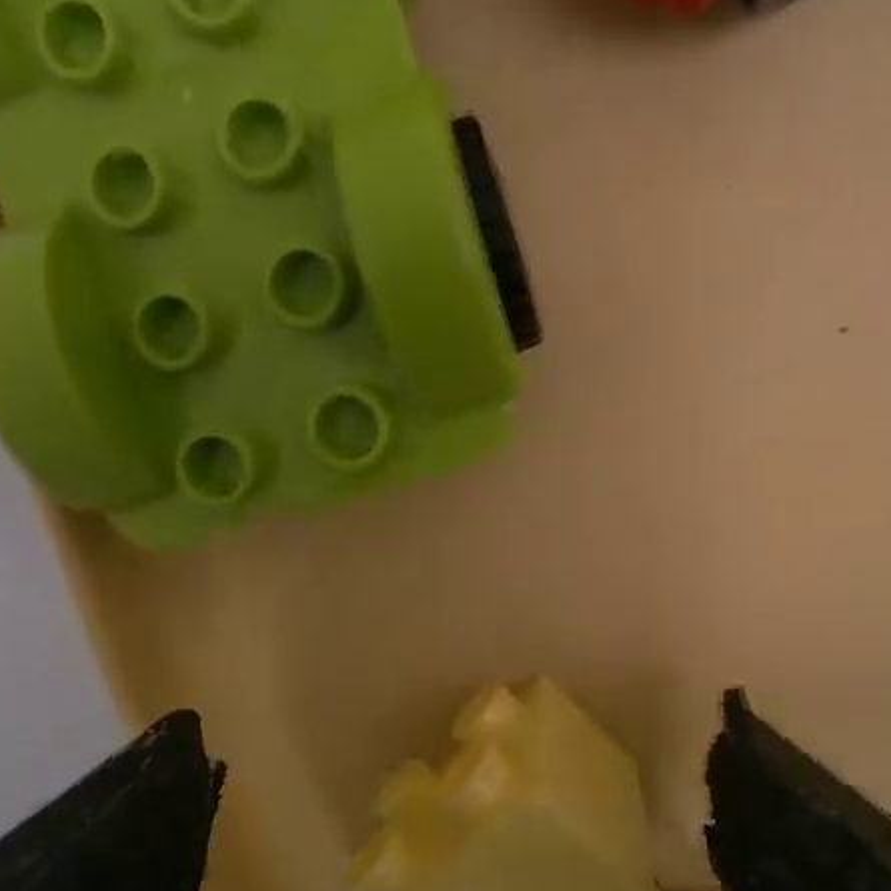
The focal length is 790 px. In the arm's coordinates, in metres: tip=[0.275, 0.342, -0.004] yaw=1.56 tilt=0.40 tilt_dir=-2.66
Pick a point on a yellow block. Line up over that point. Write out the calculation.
Yellow block: at (531, 835)
Where the gripper would land: (465, 727)
Offset right in the image ≈ 0.009 m
Offset up in the image ≈ -0.008 m
Image right, in the arm's axes = (cos(yaw), sin(yaw)) = (cos(1.56), sin(1.56)) = (0.011, 1.000)
Image up, in the arm's axes = (-sin(yaw), cos(yaw)) = (-1.000, 0.011)
Move = offset right · image right + offset up · image up = 0.009 · (0.011, 1.000) + (-0.008) · (-1.000, 0.011) = (0.008, 0.009) m
Target = tip + move = (0.275, 0.342) + (0.008, 0.009) = (0.283, 0.351) m
Distance to move = √(0.008² + 0.009²) = 0.012 m
Lined up already (within 0.02 m)? 0.012 < 0.02, so yes
